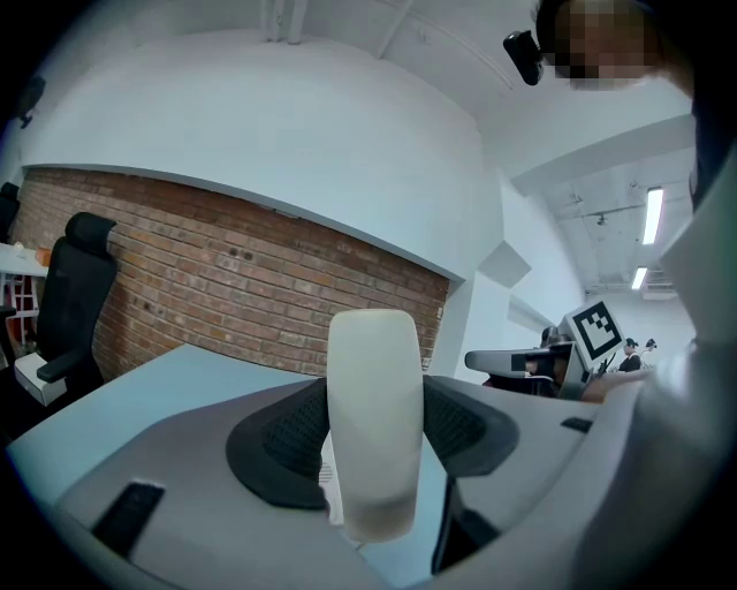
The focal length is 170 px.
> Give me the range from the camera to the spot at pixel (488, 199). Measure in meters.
0.844 m
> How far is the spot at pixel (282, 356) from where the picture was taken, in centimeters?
68.9 cm
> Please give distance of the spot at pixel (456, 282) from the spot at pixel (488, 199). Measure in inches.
21.5 in
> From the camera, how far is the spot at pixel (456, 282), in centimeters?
97.3 cm
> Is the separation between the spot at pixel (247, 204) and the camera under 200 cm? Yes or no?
Yes
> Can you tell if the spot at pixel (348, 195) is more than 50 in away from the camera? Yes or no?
No
